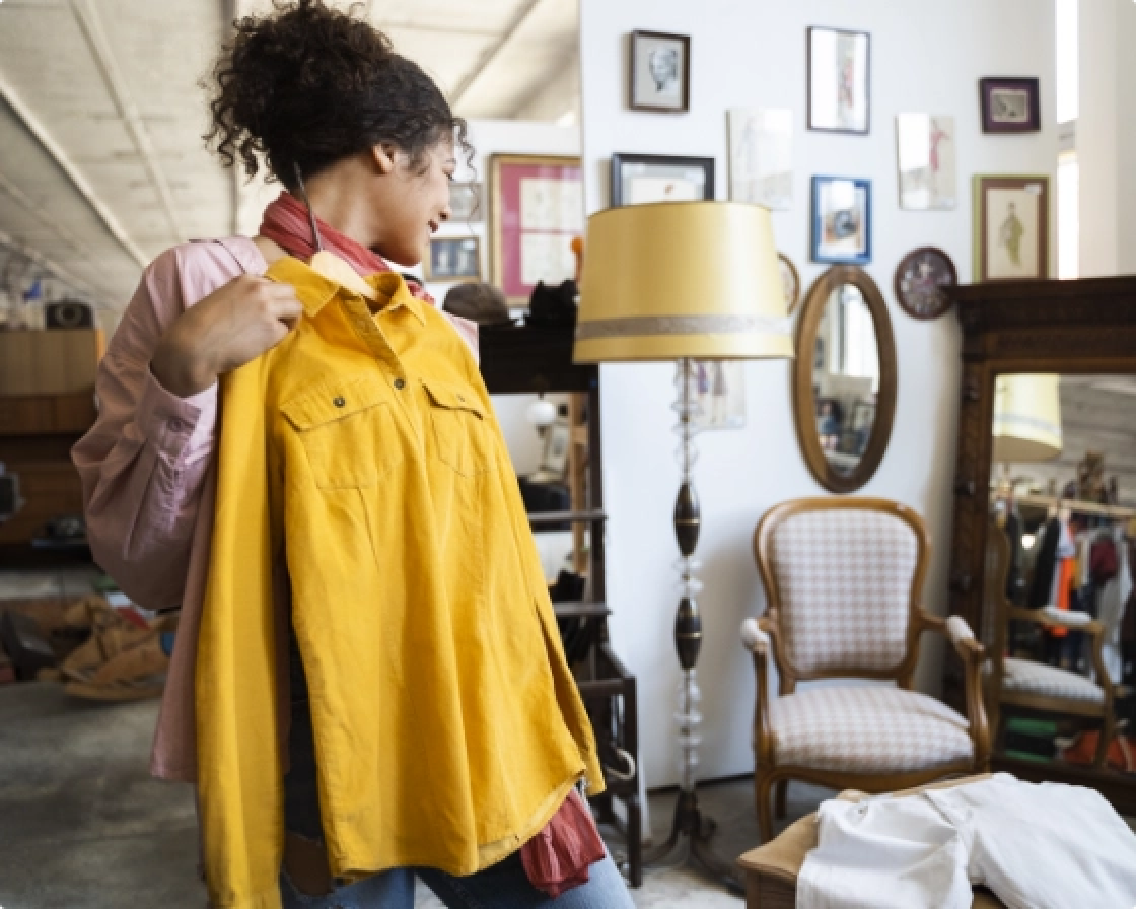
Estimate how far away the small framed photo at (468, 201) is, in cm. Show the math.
Endpoints: (466, 181), (466, 222)
Real size ~ 12.5 cm
Size in pixels = 222 - 181 = 41 px
Focal length ~ 1050 px
Distance from the camera = focal length * real size / size in pixels = 1050 * 12.5 / 41 = 320.1 cm
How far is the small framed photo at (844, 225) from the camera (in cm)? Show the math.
Endpoints: (841, 177), (841, 263)
Real size ~ 28.0 cm
Size in pixels = 263 - 177 = 86 px
Distance from the camera = focal length * real size / size in pixels = 1050 * 28.0 / 86 = 341.9 cm
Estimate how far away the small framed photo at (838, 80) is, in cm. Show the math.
Endpoints: (839, 29), (838, 131)
Real size ~ 33.3 cm
Size in pixels = sqrt((839 - 838)**2 + (131 - 29)**2) = 102 px
Distance from the camera = focal length * real size / size in pixels = 1050 * 33.3 / 102 = 342.8 cm
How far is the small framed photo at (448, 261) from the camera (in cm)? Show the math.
Endpoints: (423, 270), (480, 270)
Real size ~ 17.2 cm
Size in pixels = 480 - 423 = 57 px
Distance from the camera = focal length * real size / size in pixels = 1050 * 17.2 / 57 = 316.8 cm
